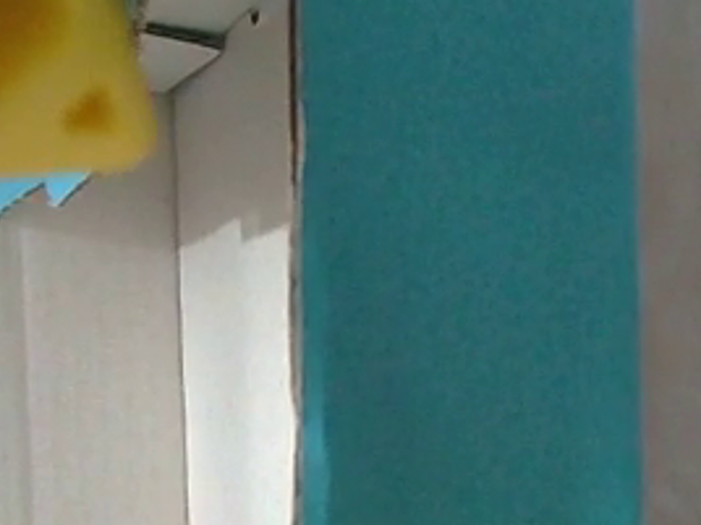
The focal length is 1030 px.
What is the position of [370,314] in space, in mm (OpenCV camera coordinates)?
(1, 3, 62)

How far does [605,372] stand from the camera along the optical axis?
6.6 cm

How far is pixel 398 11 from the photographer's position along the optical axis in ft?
0.213

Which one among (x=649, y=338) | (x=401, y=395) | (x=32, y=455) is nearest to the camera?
(x=401, y=395)

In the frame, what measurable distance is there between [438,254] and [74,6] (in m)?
0.032

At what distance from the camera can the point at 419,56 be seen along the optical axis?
6.5 centimetres

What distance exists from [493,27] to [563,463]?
1.11 inches

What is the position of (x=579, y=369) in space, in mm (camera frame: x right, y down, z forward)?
(15, 7, 65)

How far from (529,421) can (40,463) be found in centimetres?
13.3

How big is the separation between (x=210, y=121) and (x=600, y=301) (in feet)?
0.423

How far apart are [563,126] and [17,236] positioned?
0.133 metres

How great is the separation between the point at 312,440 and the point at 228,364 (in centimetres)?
11.6

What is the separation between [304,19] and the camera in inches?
2.49

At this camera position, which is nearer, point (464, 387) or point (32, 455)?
point (464, 387)

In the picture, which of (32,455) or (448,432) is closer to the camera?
(448,432)

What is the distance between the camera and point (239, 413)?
0.171 metres

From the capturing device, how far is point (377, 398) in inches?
2.42

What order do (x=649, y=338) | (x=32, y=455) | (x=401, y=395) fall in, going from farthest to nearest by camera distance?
1. (x=649, y=338)
2. (x=32, y=455)
3. (x=401, y=395)

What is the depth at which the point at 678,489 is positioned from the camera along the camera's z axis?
9.21 inches

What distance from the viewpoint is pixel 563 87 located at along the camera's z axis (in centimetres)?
6.7

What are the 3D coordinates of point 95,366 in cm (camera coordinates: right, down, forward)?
(-4.4, 1.9, 18.3)

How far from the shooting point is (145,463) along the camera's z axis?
0.606ft
